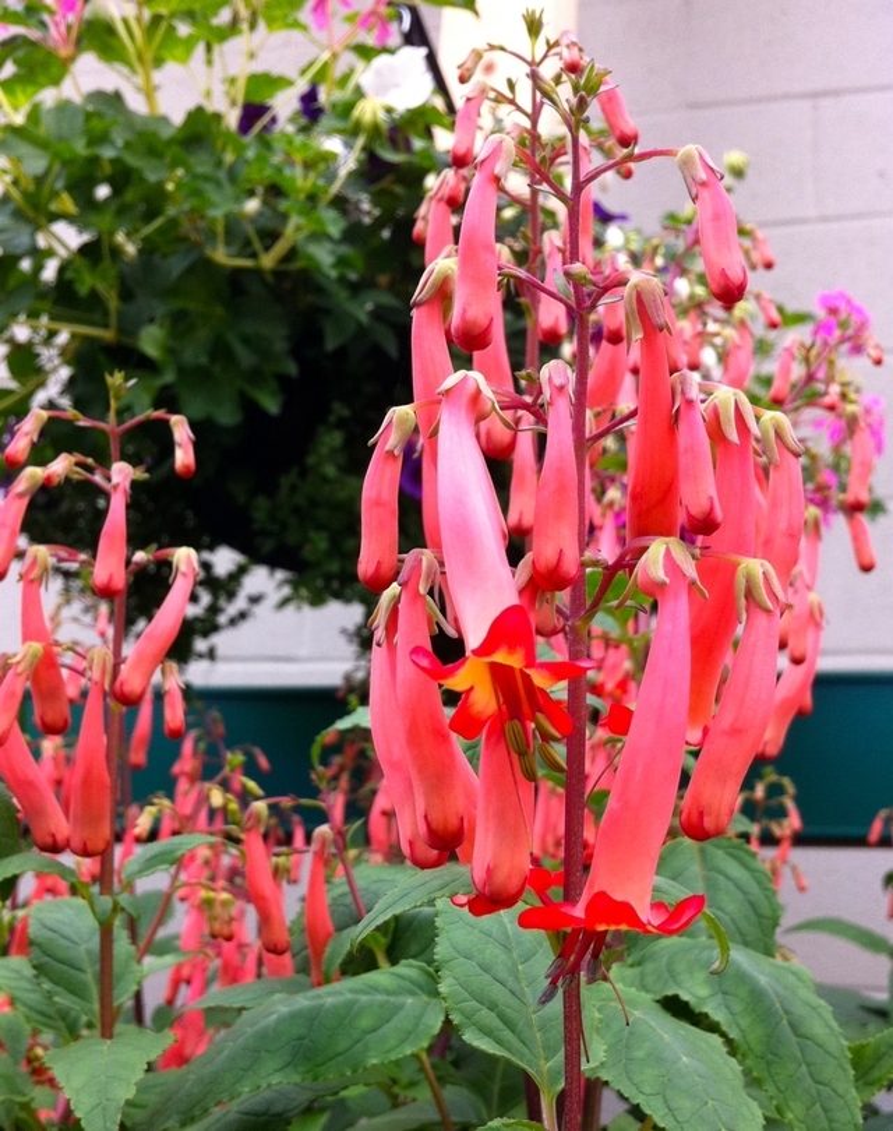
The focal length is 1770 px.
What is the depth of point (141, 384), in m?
0.46
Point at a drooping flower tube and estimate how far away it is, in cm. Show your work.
Location: (639, 782)
Edge pixels: (572, 971), (681, 543)
Apparent size = √((681 - 572)² + (971 - 543)²) = 442 px
Real size ≈ 5.3 cm
Depth = focal length · real size / apparent size = 1770 · 5.3 / 442 = 21.2 cm
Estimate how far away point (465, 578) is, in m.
0.21
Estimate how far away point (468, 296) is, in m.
0.23
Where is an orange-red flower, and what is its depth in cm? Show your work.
Location: (504, 680)
Edge pixels: (413, 662), (581, 675)
Apparent size = √((581 - 413)² + (675 - 662)²) = 169 px
Real size ≈ 2.0 cm
Depth = focal length · real size / apparent size = 1770 · 2.0 / 169 = 20.9 cm
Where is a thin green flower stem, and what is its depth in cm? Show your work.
Location: (110, 849)
Edge pixels: (105, 1039), (110, 408)
Apparent size = √((110 - 105)² + (1039 - 408)²) = 631 px
Real size ≈ 11.4 cm
Depth = focal length · real size / apparent size = 1770 · 11.4 / 631 = 32.0 cm
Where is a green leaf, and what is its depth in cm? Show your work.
Location: (501, 990)
Edge pixels: (445, 901), (557, 1093)
Apparent size = √((557 - 445)² + (1093 - 901)²) = 222 px
Real size ≈ 3.3 cm
Depth = focal length · real size / apparent size = 1770 · 3.3 / 222 = 26.3 cm
